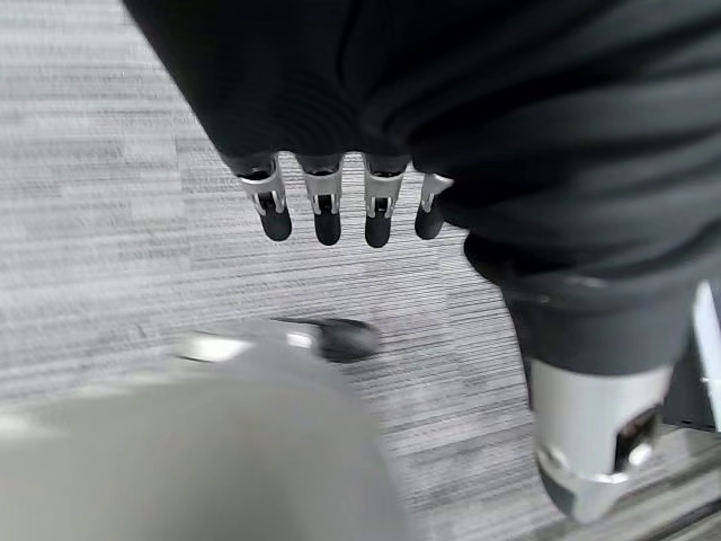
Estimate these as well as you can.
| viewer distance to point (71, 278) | 53 cm |
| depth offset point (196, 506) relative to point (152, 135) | -40 cm |
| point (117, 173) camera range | 57 cm |
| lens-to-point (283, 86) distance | 7 cm |
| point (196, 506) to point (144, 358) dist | 43 cm |
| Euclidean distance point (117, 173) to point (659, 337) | 71 cm |
